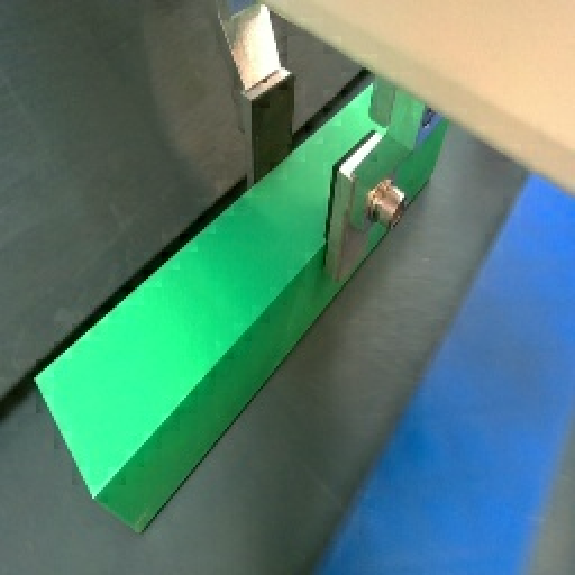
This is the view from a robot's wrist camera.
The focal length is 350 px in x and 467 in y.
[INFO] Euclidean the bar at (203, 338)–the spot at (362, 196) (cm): 6.0
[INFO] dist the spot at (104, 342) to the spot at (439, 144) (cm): 17.4
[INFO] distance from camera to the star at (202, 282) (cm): not in view
